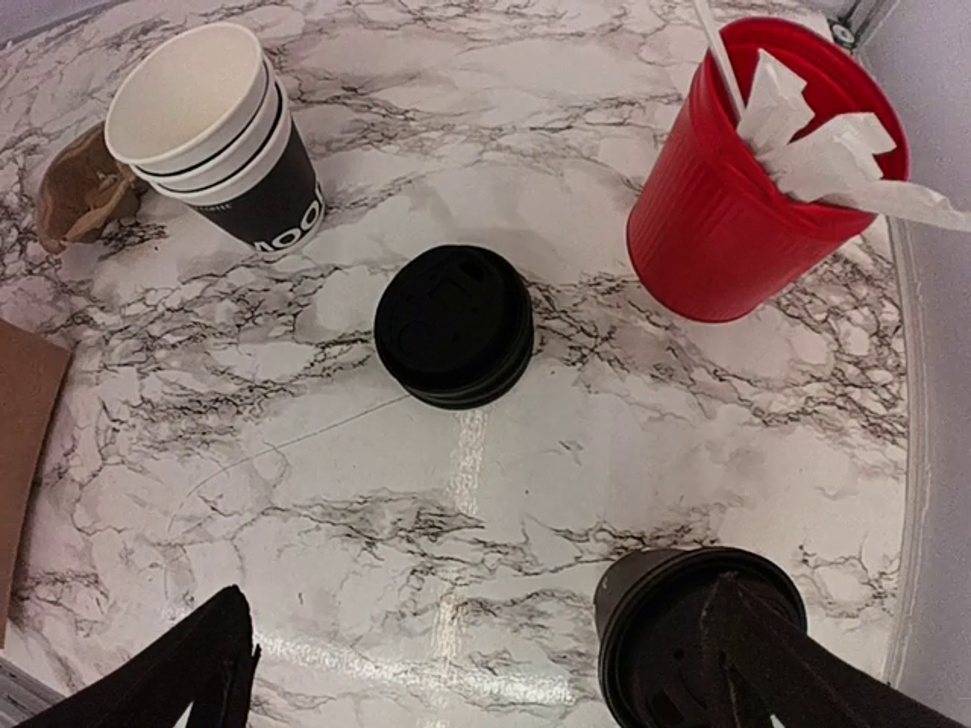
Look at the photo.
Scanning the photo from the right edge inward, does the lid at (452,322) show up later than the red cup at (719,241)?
yes
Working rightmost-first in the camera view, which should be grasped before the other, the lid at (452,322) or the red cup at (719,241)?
the red cup
